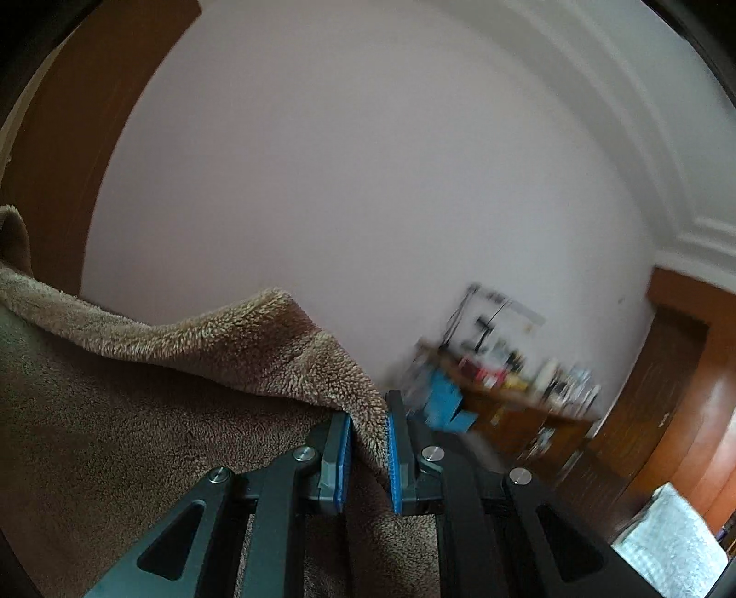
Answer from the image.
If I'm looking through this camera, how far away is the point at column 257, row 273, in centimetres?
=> 128.8
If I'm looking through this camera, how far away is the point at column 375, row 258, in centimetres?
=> 141.8
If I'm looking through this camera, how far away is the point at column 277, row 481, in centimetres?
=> 6.6
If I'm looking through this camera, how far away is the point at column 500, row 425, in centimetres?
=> 142.5
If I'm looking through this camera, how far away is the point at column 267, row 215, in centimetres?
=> 120.3
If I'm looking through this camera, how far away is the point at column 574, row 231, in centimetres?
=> 165.9
